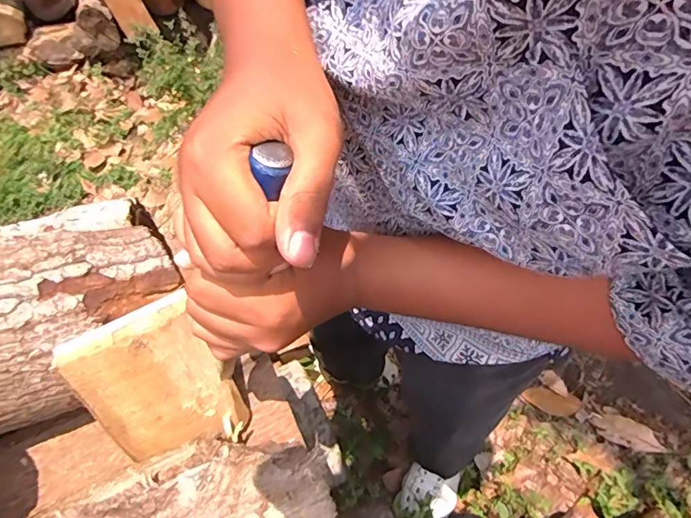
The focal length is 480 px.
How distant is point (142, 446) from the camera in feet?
1.269

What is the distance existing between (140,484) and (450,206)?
0.271m

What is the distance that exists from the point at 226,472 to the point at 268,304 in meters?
0.147

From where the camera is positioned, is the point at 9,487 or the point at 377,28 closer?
the point at 377,28

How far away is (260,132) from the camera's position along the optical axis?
0.221 meters

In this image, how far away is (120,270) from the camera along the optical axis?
1.210ft

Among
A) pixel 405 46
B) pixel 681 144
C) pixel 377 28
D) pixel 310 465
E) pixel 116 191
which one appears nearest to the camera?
pixel 681 144

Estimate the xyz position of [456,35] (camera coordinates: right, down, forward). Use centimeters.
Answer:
(4.2, -8.5, 18.2)

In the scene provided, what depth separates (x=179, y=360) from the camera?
0.361 meters

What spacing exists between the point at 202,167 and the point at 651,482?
4.004 feet

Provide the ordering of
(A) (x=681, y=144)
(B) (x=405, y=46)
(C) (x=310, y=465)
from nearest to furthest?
1. (A) (x=681, y=144)
2. (B) (x=405, y=46)
3. (C) (x=310, y=465)

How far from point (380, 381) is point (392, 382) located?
1.16 inches

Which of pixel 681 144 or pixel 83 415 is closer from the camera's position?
pixel 681 144

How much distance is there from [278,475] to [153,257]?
7.55 inches

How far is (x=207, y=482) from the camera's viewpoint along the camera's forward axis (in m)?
0.330

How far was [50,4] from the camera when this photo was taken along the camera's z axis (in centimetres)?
224.6

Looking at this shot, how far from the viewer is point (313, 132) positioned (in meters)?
0.224

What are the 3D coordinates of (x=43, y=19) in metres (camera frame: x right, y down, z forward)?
(-1.433, -1.138, 2.265)

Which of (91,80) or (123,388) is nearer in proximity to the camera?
(123,388)

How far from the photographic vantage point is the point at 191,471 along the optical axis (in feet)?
1.100

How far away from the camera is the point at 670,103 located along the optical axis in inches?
5.99

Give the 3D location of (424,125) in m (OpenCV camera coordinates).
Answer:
(0.041, -0.071, 0.252)
